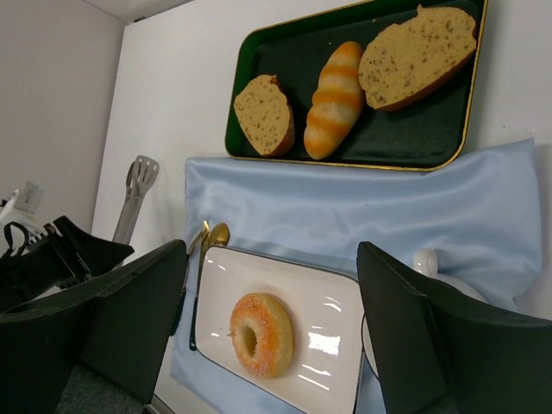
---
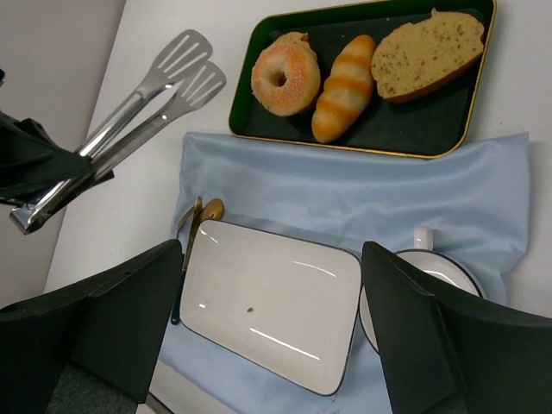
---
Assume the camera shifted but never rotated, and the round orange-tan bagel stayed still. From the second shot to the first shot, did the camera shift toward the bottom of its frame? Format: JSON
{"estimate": "no"}

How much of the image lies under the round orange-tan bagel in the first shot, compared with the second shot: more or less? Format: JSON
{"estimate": "less"}

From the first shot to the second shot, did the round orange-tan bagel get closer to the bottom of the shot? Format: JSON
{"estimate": "no"}

